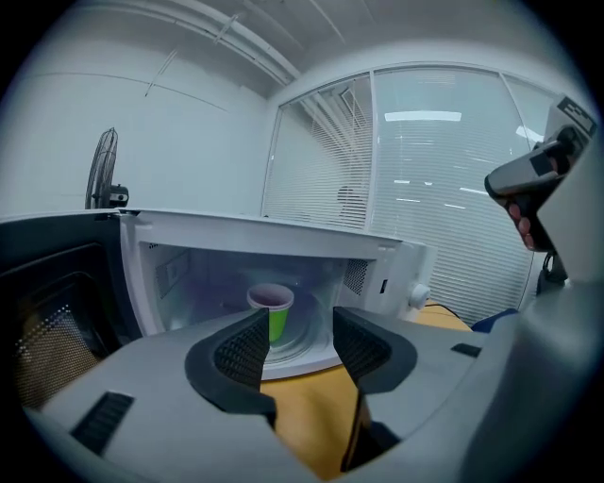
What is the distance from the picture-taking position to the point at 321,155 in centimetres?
118.3

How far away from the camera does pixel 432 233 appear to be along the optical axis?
68.7 centimetres

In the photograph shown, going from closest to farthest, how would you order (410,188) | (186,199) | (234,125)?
(410,188), (186,199), (234,125)

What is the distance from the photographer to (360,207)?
0.968 meters

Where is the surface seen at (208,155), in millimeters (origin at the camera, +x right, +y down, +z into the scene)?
(-1052, -922, 1291)

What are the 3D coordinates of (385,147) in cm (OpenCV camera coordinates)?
(59.7, -64.8, 83.9)

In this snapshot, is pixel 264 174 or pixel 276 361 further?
pixel 264 174

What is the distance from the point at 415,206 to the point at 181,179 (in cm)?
203.8

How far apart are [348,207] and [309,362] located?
99.8 centimetres

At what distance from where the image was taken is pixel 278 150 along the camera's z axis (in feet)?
5.105

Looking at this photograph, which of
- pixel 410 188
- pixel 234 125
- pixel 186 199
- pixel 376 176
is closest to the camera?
pixel 410 188

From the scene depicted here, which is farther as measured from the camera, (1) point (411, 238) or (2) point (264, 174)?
(2) point (264, 174)

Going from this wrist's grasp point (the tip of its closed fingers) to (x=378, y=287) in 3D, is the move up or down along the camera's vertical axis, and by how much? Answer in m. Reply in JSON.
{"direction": "down", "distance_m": 0.024}

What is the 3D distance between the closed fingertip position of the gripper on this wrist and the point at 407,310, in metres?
0.200

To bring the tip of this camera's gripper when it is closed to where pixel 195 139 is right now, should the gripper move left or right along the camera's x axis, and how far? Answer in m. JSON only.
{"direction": "left", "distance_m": 1.160}

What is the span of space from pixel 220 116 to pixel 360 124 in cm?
158.1

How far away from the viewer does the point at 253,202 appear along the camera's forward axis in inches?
70.99

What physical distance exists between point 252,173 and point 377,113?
5.090ft

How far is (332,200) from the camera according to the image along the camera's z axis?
43.91 inches

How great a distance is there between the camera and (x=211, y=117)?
119.0 centimetres

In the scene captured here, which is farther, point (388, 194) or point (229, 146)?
point (229, 146)

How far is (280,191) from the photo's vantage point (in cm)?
150.3

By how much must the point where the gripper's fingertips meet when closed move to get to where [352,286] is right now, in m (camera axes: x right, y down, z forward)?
(0.082, 0.035, 0.132)

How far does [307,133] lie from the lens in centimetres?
128.9

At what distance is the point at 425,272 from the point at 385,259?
94mm

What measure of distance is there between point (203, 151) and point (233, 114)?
2.176ft

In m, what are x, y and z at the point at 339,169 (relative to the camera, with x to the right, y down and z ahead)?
(0.301, -0.557, 1.077)
